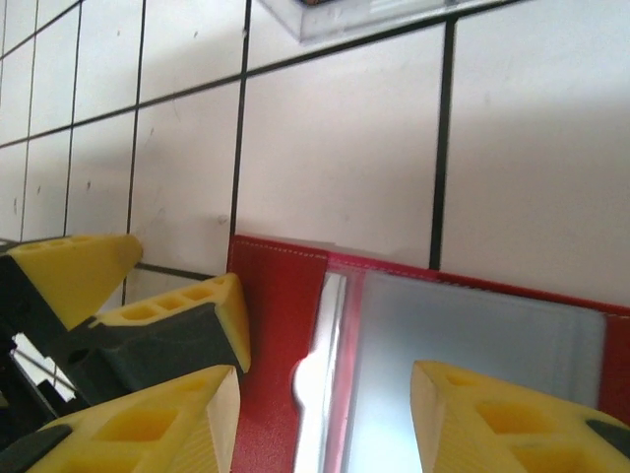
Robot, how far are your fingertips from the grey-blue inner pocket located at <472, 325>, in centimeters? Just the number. 5.3
